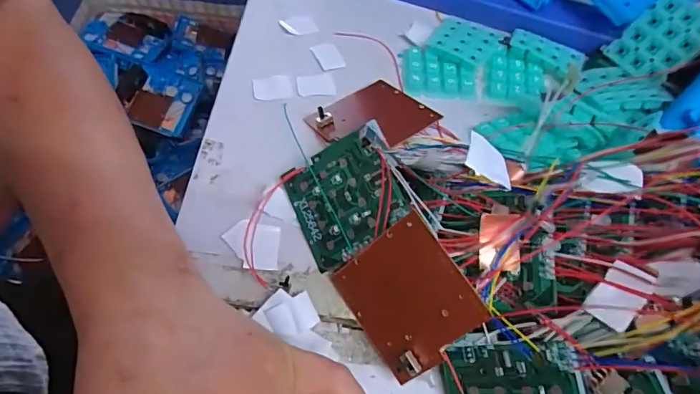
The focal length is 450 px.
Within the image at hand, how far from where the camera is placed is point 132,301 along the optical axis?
19.6 cm

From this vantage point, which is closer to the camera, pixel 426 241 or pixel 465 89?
pixel 426 241

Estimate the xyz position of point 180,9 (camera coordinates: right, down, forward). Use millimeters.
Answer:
(-423, -468, 1134)

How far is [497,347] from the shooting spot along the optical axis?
0.247m

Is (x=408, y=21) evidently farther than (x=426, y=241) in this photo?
Yes

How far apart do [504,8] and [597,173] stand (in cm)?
21.4

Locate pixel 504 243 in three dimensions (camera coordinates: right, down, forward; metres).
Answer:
(0.082, 0.025, 0.241)

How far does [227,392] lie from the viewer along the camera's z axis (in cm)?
17.4

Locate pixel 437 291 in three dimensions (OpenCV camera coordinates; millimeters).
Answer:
(47, 51, 242)

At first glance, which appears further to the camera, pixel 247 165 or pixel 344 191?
pixel 247 165

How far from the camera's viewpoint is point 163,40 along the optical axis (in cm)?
110.0

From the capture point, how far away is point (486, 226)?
0.793 feet

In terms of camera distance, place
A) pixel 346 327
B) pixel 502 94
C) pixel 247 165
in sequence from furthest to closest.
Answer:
pixel 502 94 > pixel 247 165 > pixel 346 327

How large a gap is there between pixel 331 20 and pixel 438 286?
0.256m

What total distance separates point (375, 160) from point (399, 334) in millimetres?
105

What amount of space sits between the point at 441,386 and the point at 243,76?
0.266m

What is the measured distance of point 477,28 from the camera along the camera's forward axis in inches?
15.34

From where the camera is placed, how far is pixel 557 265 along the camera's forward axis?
0.783 ft

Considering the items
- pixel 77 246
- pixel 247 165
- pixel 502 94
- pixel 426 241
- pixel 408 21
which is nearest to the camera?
pixel 77 246

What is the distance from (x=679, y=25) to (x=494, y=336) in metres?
0.279

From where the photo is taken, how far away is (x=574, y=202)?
0.242 m

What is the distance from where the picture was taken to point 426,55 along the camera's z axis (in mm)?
371

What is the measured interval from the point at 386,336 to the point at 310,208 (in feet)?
0.305
